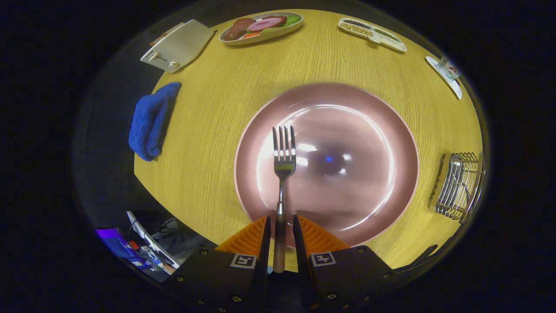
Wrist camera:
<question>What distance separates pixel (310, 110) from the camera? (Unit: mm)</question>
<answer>140</answer>
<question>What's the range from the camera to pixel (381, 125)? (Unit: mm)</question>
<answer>120</answer>
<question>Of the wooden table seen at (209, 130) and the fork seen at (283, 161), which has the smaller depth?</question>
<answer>fork</answer>
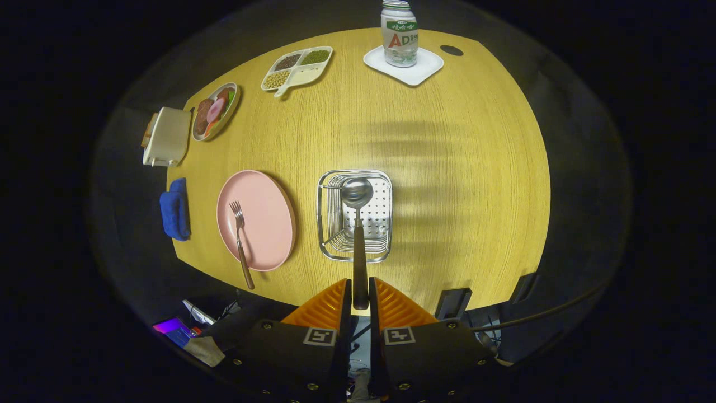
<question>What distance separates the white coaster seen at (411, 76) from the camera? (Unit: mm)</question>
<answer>238</answer>
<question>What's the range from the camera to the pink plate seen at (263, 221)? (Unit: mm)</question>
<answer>297</answer>
